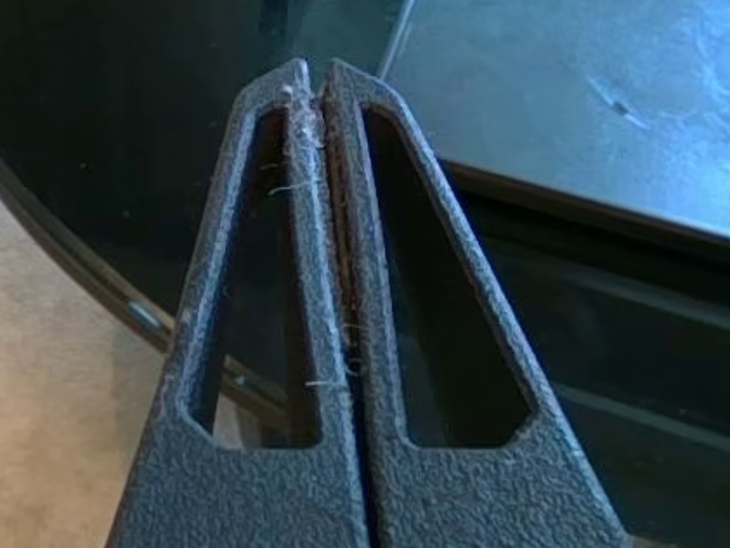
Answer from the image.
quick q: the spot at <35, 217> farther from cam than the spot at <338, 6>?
Nope

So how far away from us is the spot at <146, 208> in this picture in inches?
18.3 in

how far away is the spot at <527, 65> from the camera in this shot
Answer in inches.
21.8 in

